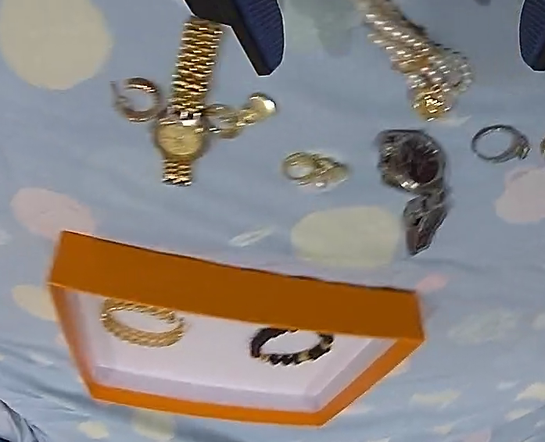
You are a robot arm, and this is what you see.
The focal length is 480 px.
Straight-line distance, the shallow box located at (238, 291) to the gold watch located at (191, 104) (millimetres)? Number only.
107
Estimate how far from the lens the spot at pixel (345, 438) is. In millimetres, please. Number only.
497
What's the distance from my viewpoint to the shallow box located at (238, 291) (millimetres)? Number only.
247
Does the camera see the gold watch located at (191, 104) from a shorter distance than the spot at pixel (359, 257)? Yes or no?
yes
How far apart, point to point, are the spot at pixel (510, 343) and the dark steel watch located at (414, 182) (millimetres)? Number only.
244
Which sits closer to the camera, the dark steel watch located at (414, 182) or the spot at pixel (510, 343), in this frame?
dark steel watch located at (414, 182)
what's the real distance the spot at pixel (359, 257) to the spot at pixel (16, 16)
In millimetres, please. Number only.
194
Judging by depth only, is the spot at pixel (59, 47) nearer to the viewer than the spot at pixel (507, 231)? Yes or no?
yes
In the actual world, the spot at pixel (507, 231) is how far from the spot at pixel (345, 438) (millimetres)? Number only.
359
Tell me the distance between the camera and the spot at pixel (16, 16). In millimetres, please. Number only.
147
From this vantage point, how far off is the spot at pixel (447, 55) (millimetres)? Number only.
150
